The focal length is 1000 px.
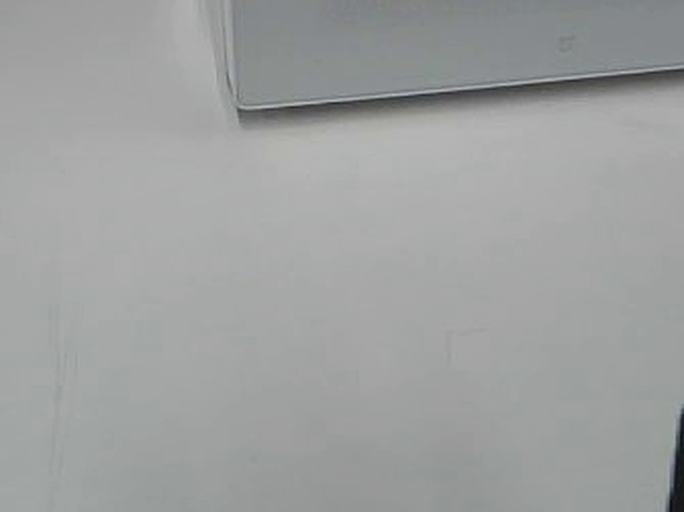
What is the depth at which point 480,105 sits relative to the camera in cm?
55.0

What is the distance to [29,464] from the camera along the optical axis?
40.0 cm

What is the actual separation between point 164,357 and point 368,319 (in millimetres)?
92

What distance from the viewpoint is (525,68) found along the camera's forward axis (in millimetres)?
538

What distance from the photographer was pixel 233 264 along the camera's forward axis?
472 mm

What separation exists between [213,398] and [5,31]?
293 millimetres

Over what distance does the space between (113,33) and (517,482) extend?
0.35 meters

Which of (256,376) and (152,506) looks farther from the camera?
(256,376)

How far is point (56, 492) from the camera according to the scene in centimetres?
39.2

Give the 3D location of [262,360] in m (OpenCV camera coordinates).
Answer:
(-0.035, 0.045, 0.437)

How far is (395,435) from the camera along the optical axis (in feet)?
1.36

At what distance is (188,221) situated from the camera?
490 millimetres

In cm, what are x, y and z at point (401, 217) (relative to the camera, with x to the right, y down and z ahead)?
(2.9, -1.9, 49.5)

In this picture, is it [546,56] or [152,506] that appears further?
[546,56]

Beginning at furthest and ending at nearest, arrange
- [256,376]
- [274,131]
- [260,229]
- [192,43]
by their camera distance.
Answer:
1. [192,43]
2. [274,131]
3. [260,229]
4. [256,376]

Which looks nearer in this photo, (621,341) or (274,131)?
(621,341)

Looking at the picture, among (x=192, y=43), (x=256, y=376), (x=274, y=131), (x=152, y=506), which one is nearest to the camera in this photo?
(x=152, y=506)

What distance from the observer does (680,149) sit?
529mm

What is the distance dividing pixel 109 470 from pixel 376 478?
0.11 metres

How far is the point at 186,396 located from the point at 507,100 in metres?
0.25

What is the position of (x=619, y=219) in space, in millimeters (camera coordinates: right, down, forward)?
(134, -18, 497)

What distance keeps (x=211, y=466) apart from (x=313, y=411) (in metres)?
0.05

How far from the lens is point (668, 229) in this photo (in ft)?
1.61
